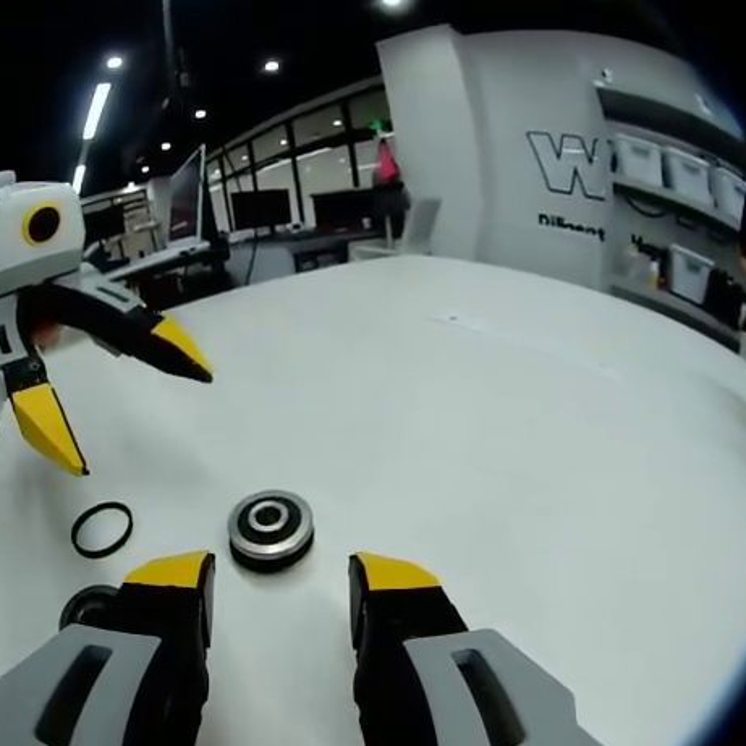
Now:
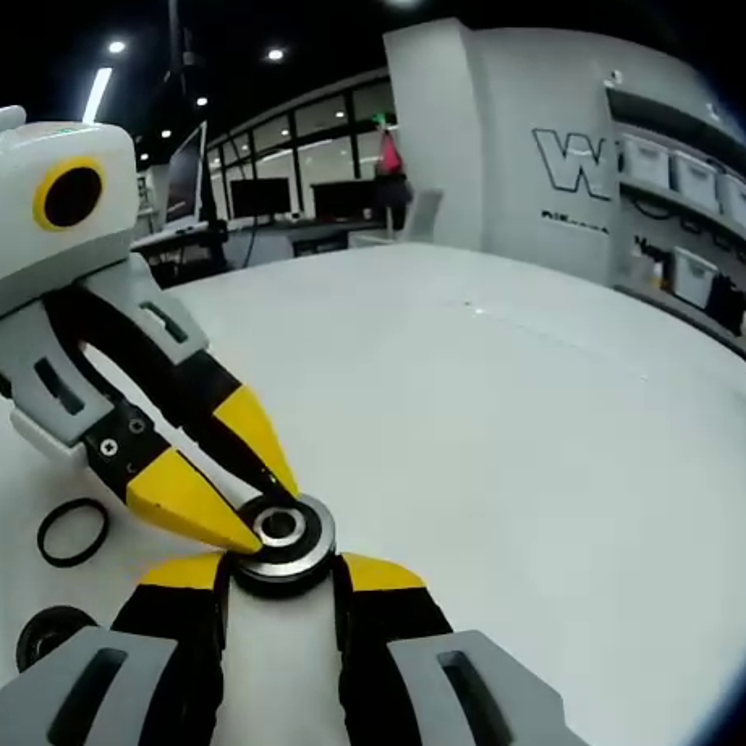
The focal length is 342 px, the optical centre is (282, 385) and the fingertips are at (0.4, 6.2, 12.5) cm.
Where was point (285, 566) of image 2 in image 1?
[272, 546]
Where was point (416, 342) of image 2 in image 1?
[402, 358]
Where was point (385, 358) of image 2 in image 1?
[372, 374]
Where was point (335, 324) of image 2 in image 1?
[328, 343]
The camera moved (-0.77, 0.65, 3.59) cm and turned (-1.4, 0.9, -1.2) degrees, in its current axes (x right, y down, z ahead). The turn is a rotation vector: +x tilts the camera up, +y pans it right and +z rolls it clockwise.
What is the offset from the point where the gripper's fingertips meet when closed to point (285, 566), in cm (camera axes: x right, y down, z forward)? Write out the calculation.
Match in image 1: (272, 546)
Lens distortion: large, but it has little effect on this depth
Without the rotation = (272, 546) rotated by (1.4, -0.9, 1.2) degrees = (264, 536)
Disparity in y = 536 − 566 = -30 px
Pixels from centre = 536 − 385 = 151 px
Depth = (focal length × move down − pixels from centre × move ahead) / disparity = (342 × 0.65 − 151 × 3.59) / (-30) = (222.3 − 542.09) / (-30) = -319.79 / (-30) = 10.7 cm
Right of the camera ≈ 0.1 cm
Down from the camera ≈ 6.3 cm
From the fingertips = (right, down, depth) − fingertips = (0.1, 6.3, 10.7) − (0.4, 6.2, 12.5) = (-0.3, 0.1, -1.8) cm
Between the fingers? yes
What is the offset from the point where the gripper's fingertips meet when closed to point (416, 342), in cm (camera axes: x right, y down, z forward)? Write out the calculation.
Match in image 1: (402, 358)
Lens distortion: too large to triangulate
Estimated depth ≈ 29.9 cm
Right of the camera ≈ 12.5 cm
Down from the camera ≈ -4.0 cm
From the fingertips = (right, down, depth) − fingertips = (12.5, -4.0, 29.9) − (0.4, 6.2, 12.5) = (12.1, -10.2, 17.4) cm
Between the fingers? no
